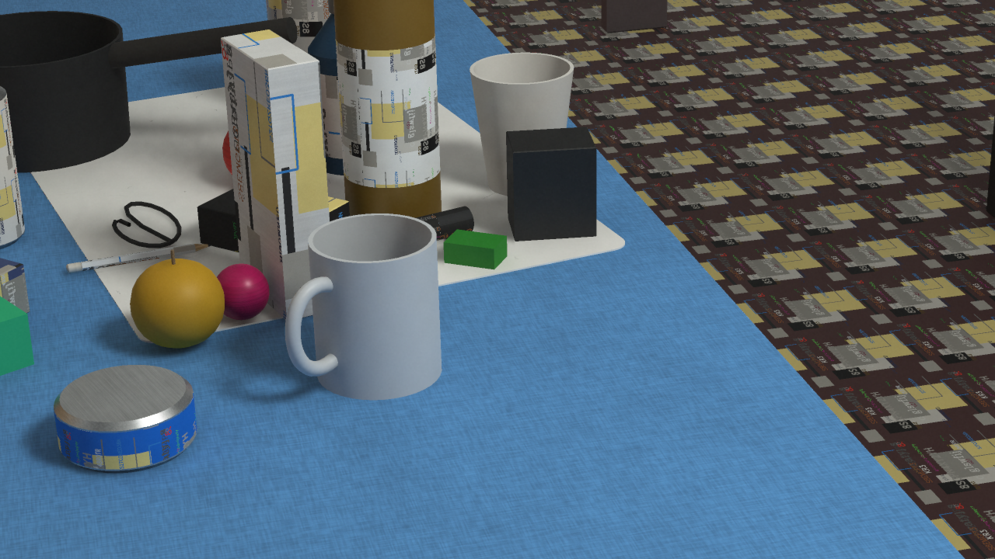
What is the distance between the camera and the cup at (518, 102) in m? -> 1.50
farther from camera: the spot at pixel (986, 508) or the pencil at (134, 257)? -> spot at pixel (986, 508)
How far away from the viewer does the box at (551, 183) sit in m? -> 1.44
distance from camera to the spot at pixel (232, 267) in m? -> 1.33
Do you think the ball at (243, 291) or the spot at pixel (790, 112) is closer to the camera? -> ball at (243, 291)
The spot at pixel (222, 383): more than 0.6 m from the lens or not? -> yes
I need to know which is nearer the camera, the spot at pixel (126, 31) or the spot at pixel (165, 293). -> spot at pixel (165, 293)
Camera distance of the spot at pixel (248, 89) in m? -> 1.30
